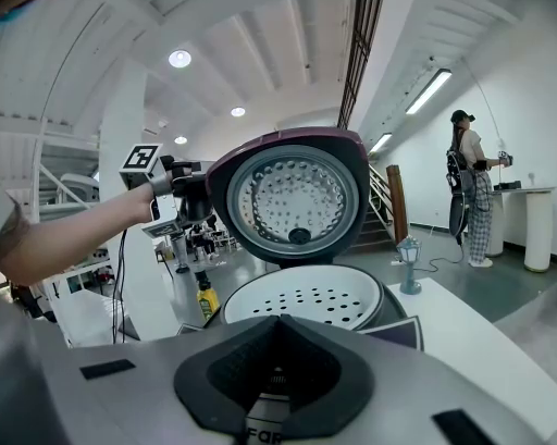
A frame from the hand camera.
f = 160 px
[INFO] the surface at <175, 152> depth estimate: 736.5 cm
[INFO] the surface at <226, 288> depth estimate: 226.5 cm
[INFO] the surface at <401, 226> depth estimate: 206.9 cm
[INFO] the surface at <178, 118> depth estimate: 587.3 cm
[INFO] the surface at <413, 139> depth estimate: 282.2 cm
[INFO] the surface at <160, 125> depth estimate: 572.5 cm
